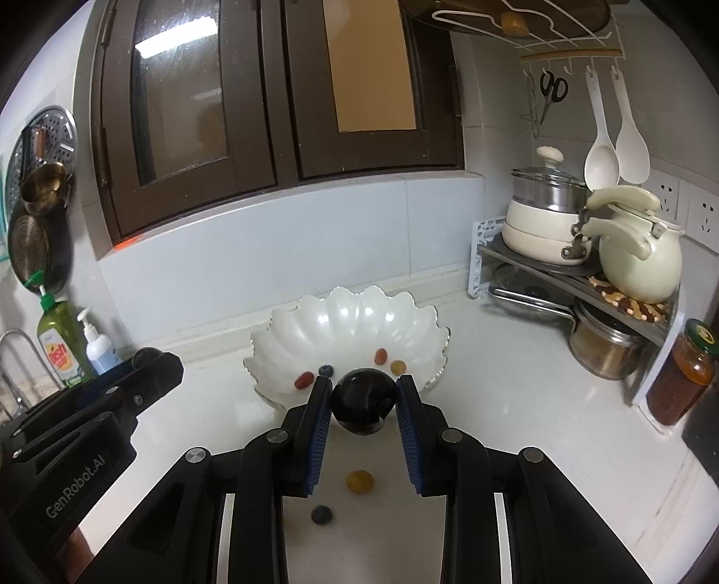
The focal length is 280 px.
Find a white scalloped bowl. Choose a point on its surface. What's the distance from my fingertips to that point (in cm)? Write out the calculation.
Where the fingertips would meet: pixel (366, 384), depth ≈ 12.9 cm
White scalloped bowl: pixel (340, 331), depth ≈ 47.9 cm
Forward = object depth - fingertip depth = 47.9 - 12.9 = 35.0 cm
Right of the fingertips ≈ -4.1 cm
Down from the fingertips ≈ 0.4 cm
Total distance = sqrt(forward^2 + right^2 + down^2) = sqrt(35.0^2 + (-4.1)^2 + 0.4^2) = 35.2 cm
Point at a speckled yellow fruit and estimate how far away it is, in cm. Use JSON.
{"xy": [360, 481], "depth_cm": 24.1}
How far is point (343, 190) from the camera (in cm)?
42.7
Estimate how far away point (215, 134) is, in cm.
37.2
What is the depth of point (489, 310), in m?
0.51
